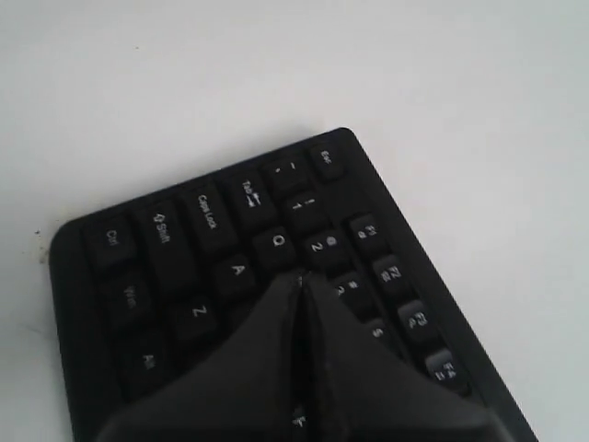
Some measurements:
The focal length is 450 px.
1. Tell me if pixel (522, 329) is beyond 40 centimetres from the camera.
No
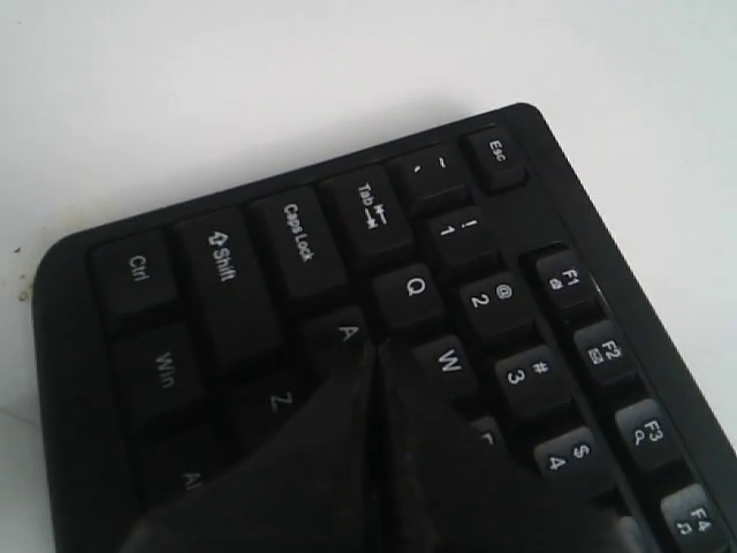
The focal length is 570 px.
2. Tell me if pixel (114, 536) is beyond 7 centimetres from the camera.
Yes
